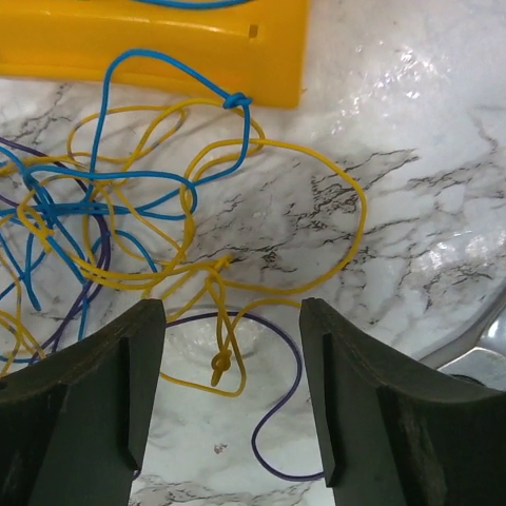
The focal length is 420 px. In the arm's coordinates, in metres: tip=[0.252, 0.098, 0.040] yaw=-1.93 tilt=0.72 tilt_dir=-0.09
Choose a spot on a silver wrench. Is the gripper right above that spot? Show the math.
Silver wrench: pixel (488, 355)
Going straight down, the gripper lands at: (248, 290)
Gap right in the picture ≈ 0.092 m
Gap up in the picture ≈ -0.019 m
Picture right, in the arm's axes = (cos(yaw), sin(yaw)) = (cos(-1.93), sin(-1.93)) = (-0.352, -0.936)
Picture up, in the arm's axes = (-sin(yaw), cos(yaw)) = (0.936, -0.352)
Move = gap right * picture right + gap up * picture up = 0.092 * (-0.352, -0.936) + (-0.019) * (0.936, -0.352) = (-0.050, -0.079) m
Goal = tip + move = (0.252, 0.098) + (-0.050, -0.079) = (0.202, 0.019) m
Length of the move = sqrt((-0.050)^2 + (-0.079)^2) = 0.093 m
Lined up (within 0.02 m)? 0.093 >= 0.02, so no
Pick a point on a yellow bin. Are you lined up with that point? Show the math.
Yellow bin: pixel (247, 46)
Going straight down, the gripper lands at: (248, 290)
Gap right in the picture ≈ 0.011 m
Gap up in the picture ≈ 0.082 m
Picture right, in the arm's axes = (cos(yaw), sin(yaw)) = (cos(-1.93), sin(-1.93)) = (-0.352, -0.936)
Picture up, in the arm's axes = (-sin(yaw), cos(yaw)) = (0.936, -0.352)
Move = gap right * picture right + gap up * picture up = 0.011 * (-0.352, -0.936) + 0.082 * (0.936, -0.352) = (0.073, -0.039) m
Goal = tip + move = (0.252, 0.098) + (0.073, -0.039) = (0.325, 0.059) m
Length of the move = sqrt(0.073^2 + (-0.039)^2) = 0.083 m
Lined up (within 0.02 m)? 0.083 >= 0.02, so no
